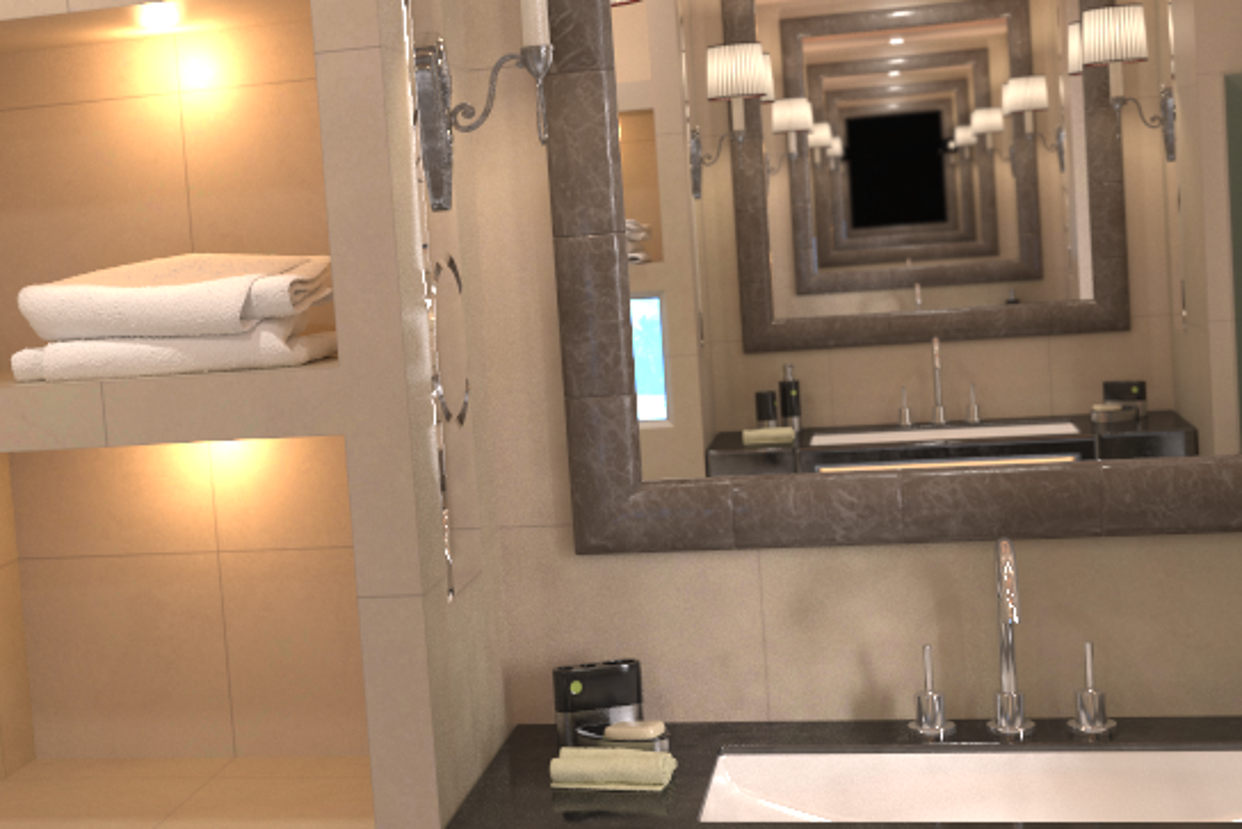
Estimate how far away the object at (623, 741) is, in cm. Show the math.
Opposite edges: (573, 737), (668, 737)
Actual size ≈ 12.4 cm
Apparent size = 668 - 573 = 95 px
Focal length ≈ 2020 px
Depth = focal length · actual size / apparent size = 2020 · 12.4 / 95 = 263.7 cm
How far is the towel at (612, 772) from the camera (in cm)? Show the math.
Opposite edges: (549, 767), (674, 769)
Actual size ≈ 15.8 cm
Apparent size = √((674 - 549)² + (769 - 767)²) = 125 px
Depth = focal length · actual size / apparent size = 2020 · 15.8 / 125 = 255.3 cm
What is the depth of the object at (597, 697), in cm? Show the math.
Opposite edges: (554, 702), (641, 702)
Actual size ≈ 11.9 cm
Apparent size = 641 - 554 = 87 px
Depth = focal length · actual size / apparent size = 2020 · 11.9 / 87 = 276.3 cm
